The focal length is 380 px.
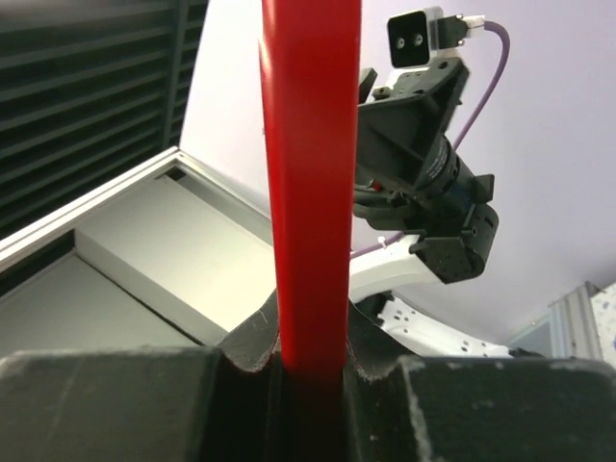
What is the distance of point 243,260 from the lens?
3.575 metres

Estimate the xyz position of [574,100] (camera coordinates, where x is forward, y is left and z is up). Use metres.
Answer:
(0.571, -0.395, 0.208)

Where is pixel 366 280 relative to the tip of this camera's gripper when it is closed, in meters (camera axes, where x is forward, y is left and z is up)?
(0.354, -0.068, -0.040)

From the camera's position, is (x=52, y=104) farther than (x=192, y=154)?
Yes

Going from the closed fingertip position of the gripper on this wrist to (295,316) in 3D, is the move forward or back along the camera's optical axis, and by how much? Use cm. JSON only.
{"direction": "back", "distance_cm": 8.0}

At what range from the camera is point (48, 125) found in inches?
101.98

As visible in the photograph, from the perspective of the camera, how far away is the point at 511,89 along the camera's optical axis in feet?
1.963

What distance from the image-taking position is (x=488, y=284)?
0.825 meters

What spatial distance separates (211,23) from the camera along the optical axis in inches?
29.16

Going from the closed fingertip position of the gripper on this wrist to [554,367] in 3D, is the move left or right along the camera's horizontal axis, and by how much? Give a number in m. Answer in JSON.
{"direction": "right", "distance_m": 0.023}

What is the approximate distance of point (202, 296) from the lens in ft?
10.495

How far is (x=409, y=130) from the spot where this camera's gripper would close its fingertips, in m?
0.156

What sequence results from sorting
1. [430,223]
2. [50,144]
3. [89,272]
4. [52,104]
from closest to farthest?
[430,223], [52,104], [50,144], [89,272]

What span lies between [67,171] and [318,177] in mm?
3487

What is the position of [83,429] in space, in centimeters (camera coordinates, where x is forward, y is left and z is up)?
(3.0, 1.8, -1.5)

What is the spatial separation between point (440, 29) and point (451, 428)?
331 mm

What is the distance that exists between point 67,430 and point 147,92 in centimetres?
371.7

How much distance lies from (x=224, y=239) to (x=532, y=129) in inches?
129.48

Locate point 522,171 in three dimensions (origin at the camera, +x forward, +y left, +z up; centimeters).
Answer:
(66.3, -36.4, 11.5)

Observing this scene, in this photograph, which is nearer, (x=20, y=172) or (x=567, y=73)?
(x=567, y=73)

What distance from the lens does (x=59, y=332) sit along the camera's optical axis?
3.165 meters

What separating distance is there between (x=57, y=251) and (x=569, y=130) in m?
4.034

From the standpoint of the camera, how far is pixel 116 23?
8.475 ft

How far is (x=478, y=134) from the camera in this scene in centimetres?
65.8

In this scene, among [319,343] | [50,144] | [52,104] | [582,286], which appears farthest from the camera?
[50,144]

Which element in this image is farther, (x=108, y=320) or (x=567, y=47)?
(x=108, y=320)

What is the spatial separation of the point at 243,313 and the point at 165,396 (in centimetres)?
332.5
